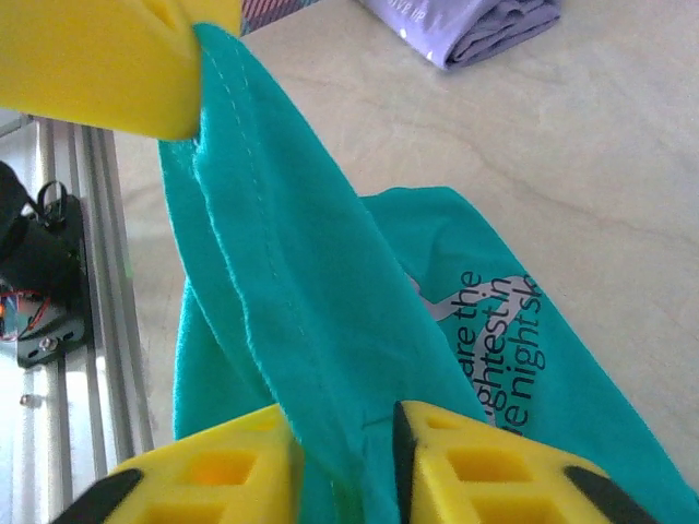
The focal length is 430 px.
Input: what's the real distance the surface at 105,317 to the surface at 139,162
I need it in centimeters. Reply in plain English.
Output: The vector from the surface at 105,317 to the surface at 139,162 has a length of 19.7 centimetres.
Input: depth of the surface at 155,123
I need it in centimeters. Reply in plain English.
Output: The surface at 155,123 lies at roughly 7.8 centimetres from the camera.
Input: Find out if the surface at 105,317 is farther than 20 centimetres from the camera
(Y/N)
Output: Y.
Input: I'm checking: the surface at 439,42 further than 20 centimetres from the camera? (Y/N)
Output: Y.
